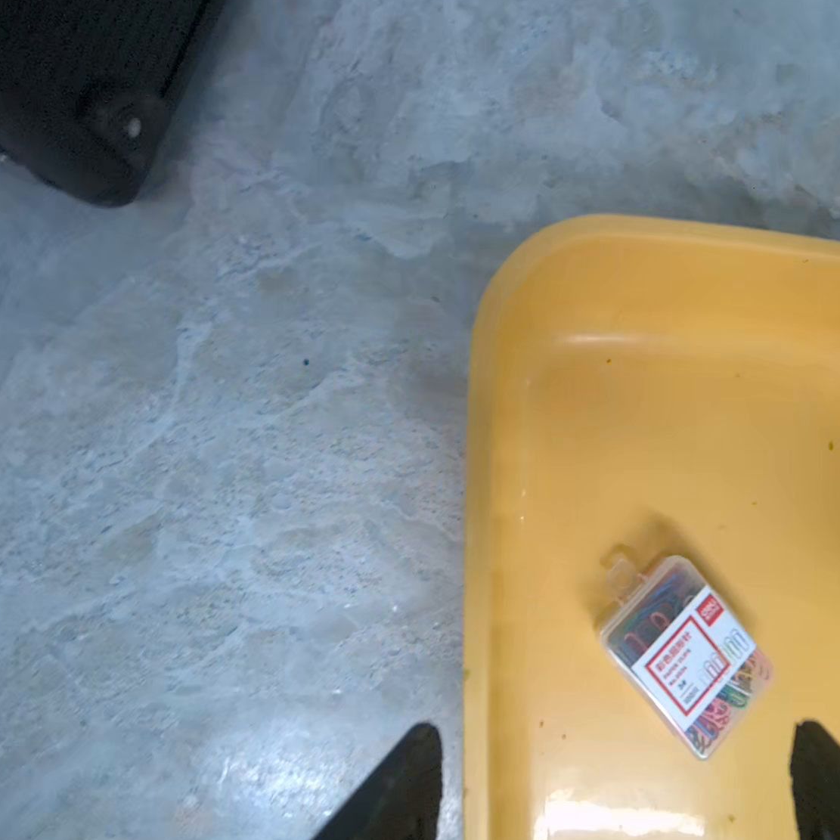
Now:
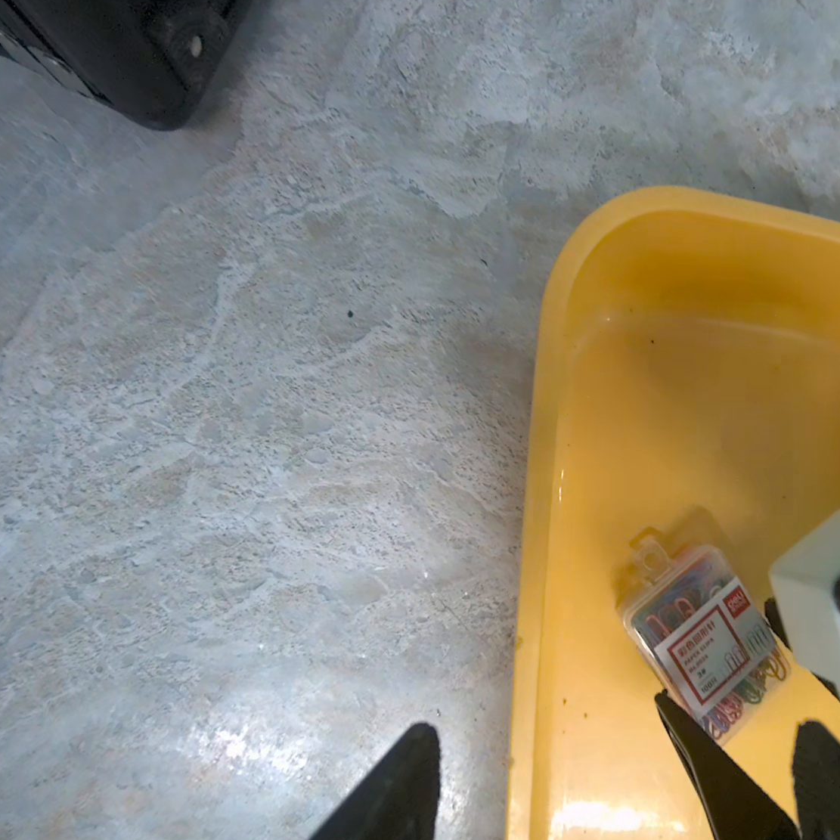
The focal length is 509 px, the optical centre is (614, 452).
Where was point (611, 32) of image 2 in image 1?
[548, 64]
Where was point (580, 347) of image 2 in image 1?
[536, 373]
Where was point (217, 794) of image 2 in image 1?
[202, 836]
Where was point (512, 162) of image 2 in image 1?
[457, 200]
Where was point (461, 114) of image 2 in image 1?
[403, 159]
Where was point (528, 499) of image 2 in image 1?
[468, 533]
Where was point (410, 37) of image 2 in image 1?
[350, 91]
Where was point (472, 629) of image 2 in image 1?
[445, 658]
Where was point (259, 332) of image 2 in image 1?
[219, 388]
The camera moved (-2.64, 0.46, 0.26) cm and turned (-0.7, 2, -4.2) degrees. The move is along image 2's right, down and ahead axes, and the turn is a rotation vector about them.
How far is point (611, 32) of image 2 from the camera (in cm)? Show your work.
Same point in image 1: (548, 64)
Lens distortion: small, but non-square pixels can throw off triangulation
Depth ~ 24.4 cm
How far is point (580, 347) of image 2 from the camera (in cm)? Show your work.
Same point in image 1: (536, 373)
Lens distortion: small
Without the rotation = (536, 373) rotated by (0.7, -2, 4.2) degrees = (524, 360)
Disparity in x = 524 - 580 = -56 px
Pixels from centre = 524 - 614 = -90 px
Depth = (focal length * move right - pixels from centre * move ahead) / disparity = (509 * (-2.64) - (-90) * 0.26) / (-56) = (-1343.76 - (-23.4)) / (-56) = -1320.36 / (-56) = 23.6 cm
